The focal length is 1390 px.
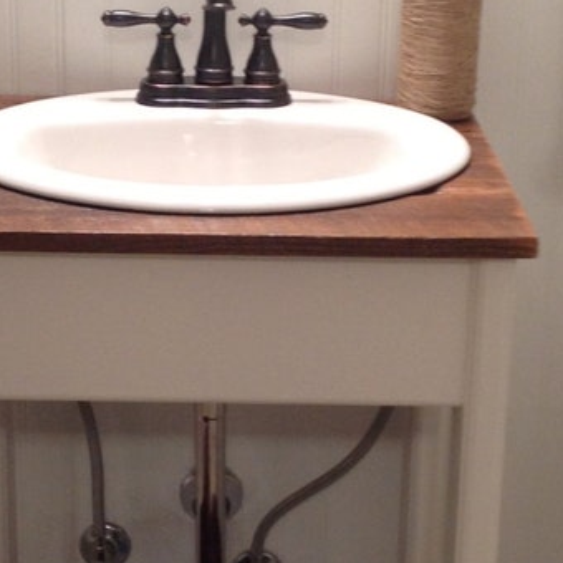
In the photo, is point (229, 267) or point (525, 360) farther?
point (525, 360)

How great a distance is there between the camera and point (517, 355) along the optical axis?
1.67 meters

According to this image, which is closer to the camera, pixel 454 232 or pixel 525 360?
pixel 454 232

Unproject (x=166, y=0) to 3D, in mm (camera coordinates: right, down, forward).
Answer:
(-128, -311, 1525)

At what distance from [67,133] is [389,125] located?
1.07 feet

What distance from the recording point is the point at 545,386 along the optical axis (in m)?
1.68

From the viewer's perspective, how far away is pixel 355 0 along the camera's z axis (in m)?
1.53

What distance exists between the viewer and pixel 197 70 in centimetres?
145

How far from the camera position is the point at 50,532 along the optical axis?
1736 millimetres

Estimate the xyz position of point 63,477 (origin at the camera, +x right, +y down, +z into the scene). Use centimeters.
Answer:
(-27, 24, 172)

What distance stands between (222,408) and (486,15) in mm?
528

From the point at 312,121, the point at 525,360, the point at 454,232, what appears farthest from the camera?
the point at 525,360

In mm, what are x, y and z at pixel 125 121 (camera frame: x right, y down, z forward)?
(-160, -163, 1413)

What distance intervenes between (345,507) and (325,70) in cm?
54

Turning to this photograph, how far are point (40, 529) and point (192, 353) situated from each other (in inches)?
25.9

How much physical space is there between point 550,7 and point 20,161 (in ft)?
2.08

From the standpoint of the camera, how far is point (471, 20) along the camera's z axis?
1421 mm

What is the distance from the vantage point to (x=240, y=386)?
1.18 metres

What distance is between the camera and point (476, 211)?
118 centimetres

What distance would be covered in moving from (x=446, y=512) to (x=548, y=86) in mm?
502

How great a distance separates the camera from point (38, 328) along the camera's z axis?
3.82 feet

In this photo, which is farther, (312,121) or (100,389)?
(312,121)

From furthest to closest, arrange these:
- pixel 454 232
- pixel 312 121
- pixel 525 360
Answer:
pixel 525 360, pixel 312 121, pixel 454 232
